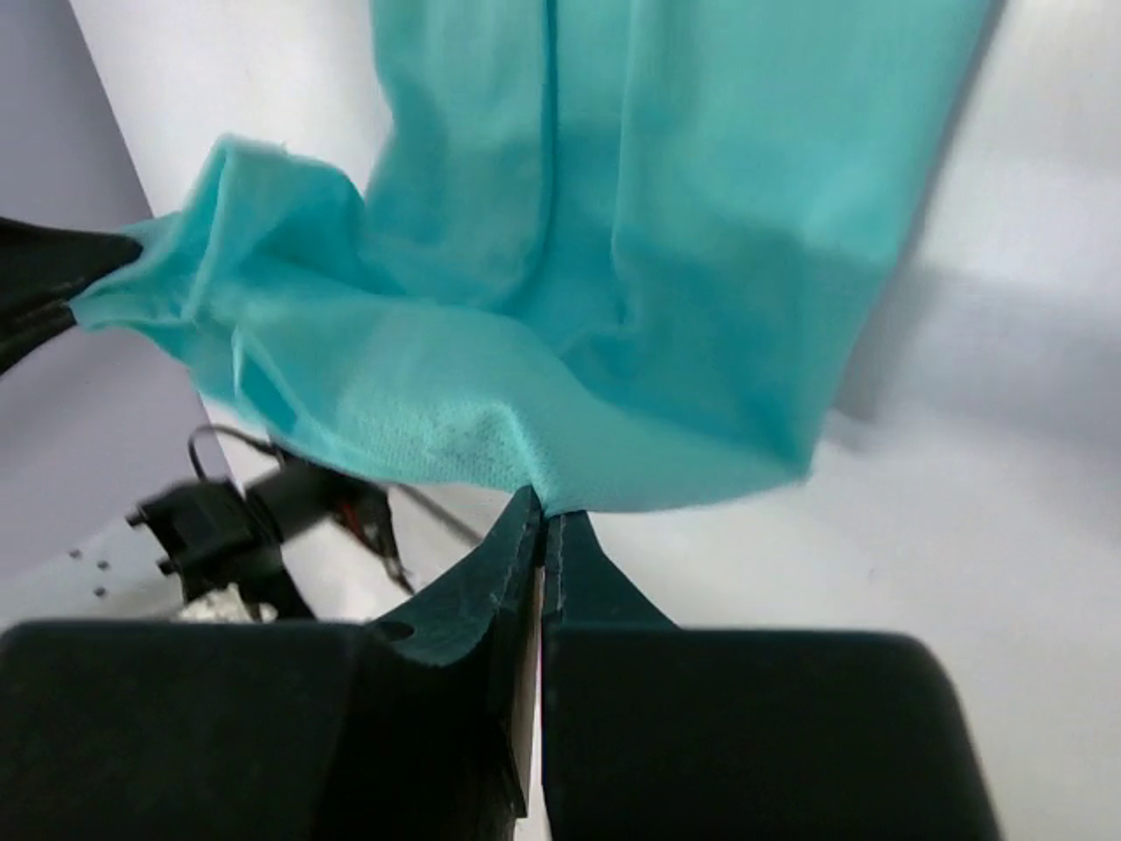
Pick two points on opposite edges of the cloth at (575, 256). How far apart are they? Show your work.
True size ≈ 23.3 cm
Opposite edges: (142, 256), (897, 256)
Size in the image = 897 - 142 = 755 px
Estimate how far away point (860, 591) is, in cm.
25.8
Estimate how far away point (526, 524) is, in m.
0.118
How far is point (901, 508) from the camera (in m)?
0.229
